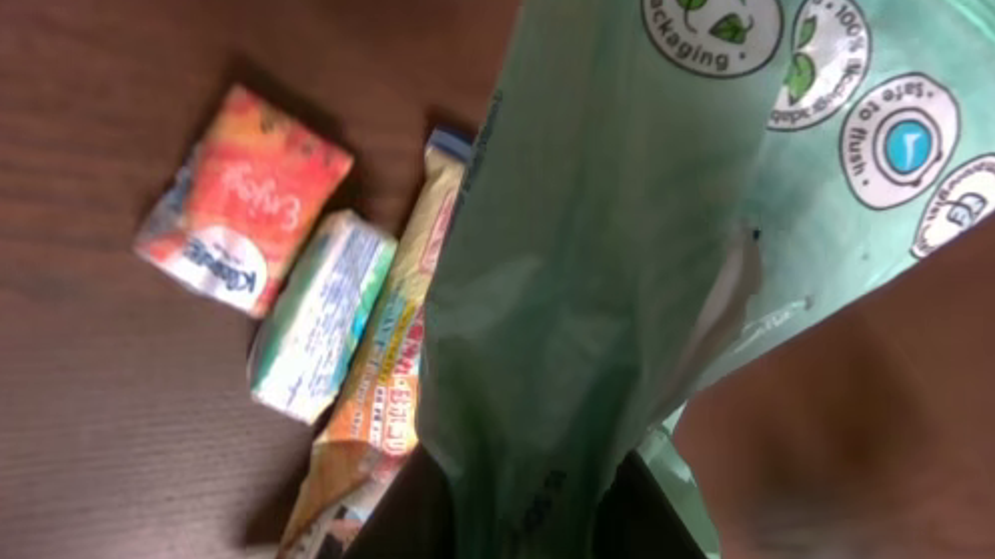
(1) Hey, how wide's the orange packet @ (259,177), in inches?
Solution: Around 2.0in.
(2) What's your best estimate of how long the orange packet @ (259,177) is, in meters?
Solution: Around 0.074m.
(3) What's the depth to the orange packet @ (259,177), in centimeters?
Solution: Around 24.4cm.
